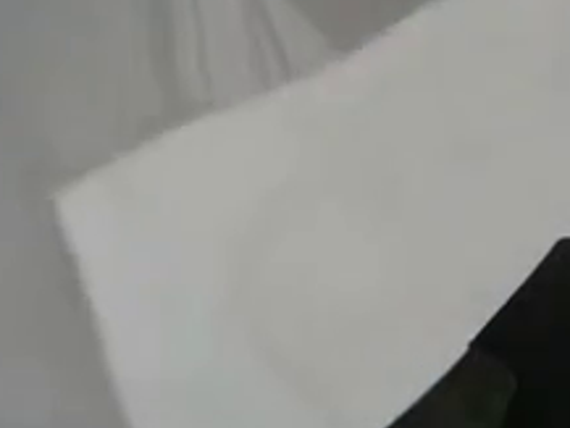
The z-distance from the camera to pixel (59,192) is 294 mm.
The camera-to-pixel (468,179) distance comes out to 255 mm.
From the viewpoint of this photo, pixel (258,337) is 243 mm away.
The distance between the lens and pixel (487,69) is 279 mm.
